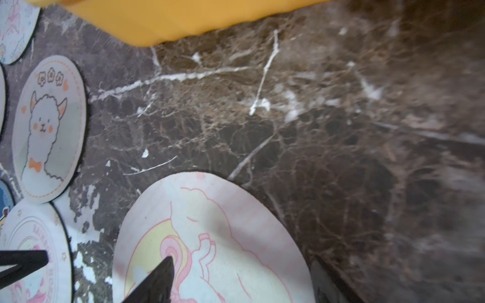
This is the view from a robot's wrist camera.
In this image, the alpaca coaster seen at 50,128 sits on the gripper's left.
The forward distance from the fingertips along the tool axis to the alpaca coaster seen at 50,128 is 0.14 meters.
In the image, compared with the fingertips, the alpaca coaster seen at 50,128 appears higher.
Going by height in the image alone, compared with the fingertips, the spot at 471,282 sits lower.
